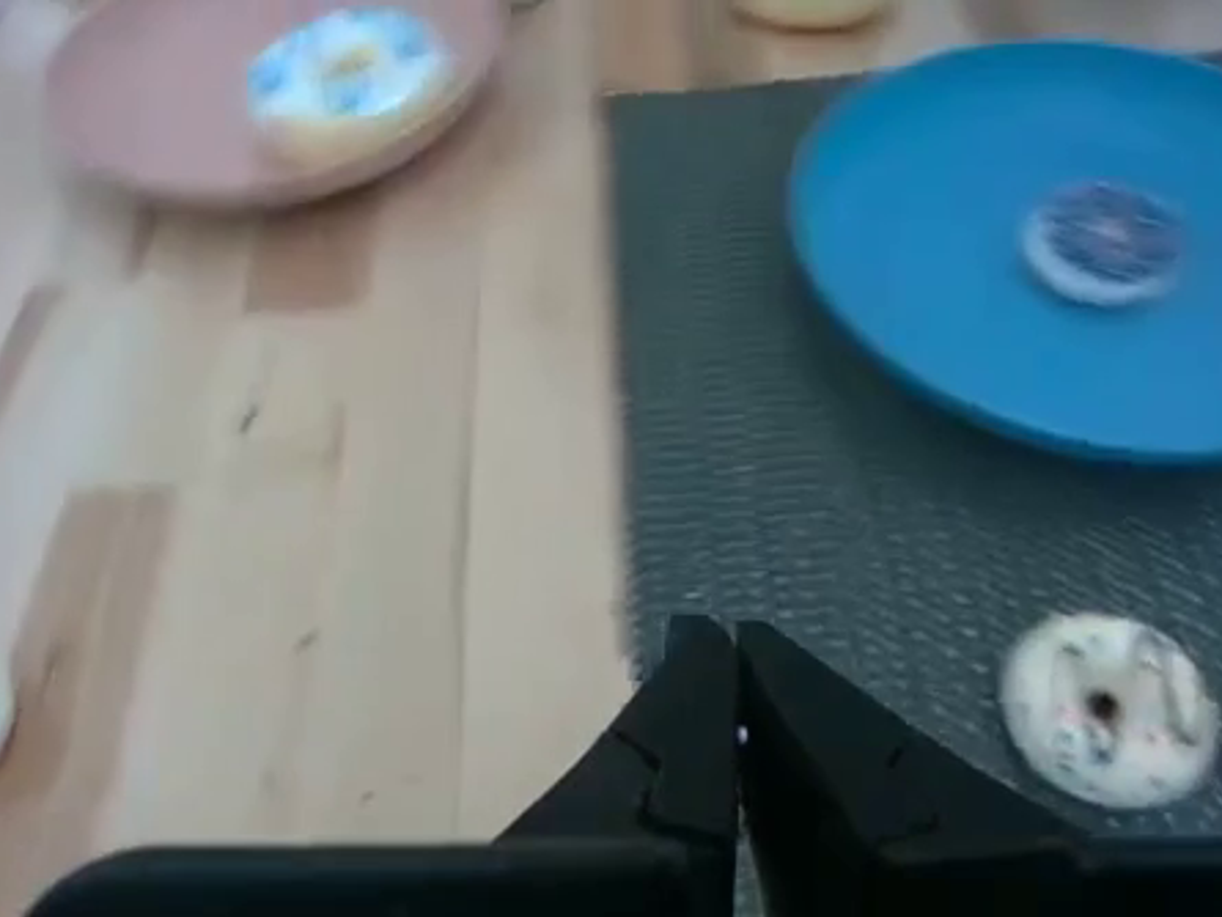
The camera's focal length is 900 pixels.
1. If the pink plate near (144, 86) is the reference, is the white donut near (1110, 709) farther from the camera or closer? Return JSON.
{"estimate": "closer"}
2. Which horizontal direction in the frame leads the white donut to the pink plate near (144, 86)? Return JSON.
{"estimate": "left"}
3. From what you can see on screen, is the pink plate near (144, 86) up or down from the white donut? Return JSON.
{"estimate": "up"}
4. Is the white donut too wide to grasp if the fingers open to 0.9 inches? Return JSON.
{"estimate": true}
